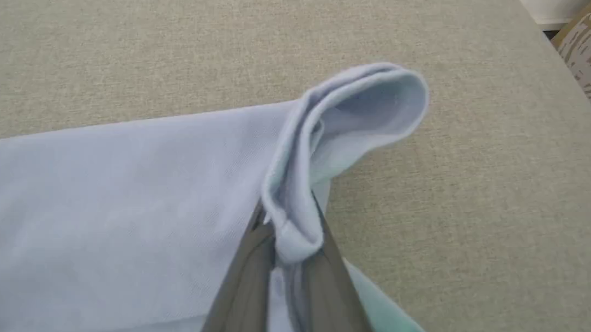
[request] I need the actual distance from the spot at pixel (523, 285) to the spot at pixel (105, 19), not the on-screen one. I need it in cm.
[reply] About 33.4 centimetres
[request] Guess how far the spot at pixel (144, 171) is from the lens. I need it in cm.
[reply] About 14.9 centimetres
[request] The spot at pixel (98, 108) is less than 30 centimetres from camera, true? Reply YES or NO.
[reply] YES
[request] I need to know which is nearer the camera, the spot at pixel (105, 19) or the spot at pixel (523, 285).
[reply] The spot at pixel (523, 285)
[request] Taking 30 centimetres as the threshold, is the spot at pixel (255, 85) beyond it from the camera? Reply YES or NO.
[reply] NO
